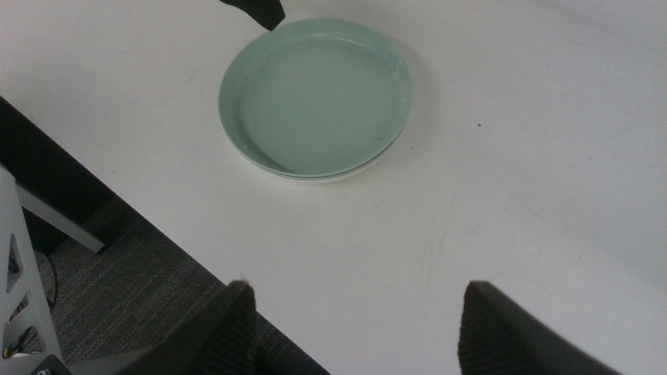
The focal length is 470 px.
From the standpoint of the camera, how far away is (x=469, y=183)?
415 mm

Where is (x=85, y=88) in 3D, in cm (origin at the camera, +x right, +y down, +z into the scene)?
(-26.0, -11.0, 51.2)

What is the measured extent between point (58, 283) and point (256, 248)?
1.070m

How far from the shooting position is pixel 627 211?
0.389m

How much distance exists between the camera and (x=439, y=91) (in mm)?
463

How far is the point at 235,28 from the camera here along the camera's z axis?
53.0 cm

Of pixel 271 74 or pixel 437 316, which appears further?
pixel 271 74

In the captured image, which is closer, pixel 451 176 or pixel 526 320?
pixel 526 320

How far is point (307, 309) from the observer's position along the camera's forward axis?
379 mm

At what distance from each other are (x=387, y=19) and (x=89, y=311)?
1074mm

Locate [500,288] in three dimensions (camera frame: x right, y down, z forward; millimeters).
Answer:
(137, 77, 372)

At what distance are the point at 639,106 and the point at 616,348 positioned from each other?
0.737 ft

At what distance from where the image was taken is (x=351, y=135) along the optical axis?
44.4cm

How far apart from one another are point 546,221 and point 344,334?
0.629 ft

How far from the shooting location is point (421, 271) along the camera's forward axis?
38.4cm

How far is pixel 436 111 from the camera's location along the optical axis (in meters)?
0.453

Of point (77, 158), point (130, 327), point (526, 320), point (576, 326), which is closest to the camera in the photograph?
point (526, 320)

